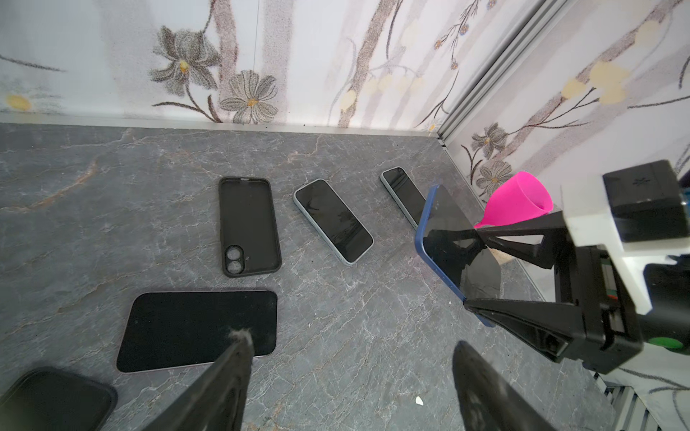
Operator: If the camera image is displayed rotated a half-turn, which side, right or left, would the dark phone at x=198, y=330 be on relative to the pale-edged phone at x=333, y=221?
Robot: right
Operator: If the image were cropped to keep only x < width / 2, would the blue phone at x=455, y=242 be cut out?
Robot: yes
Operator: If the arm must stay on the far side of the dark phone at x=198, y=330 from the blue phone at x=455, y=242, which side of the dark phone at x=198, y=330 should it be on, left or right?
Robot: left
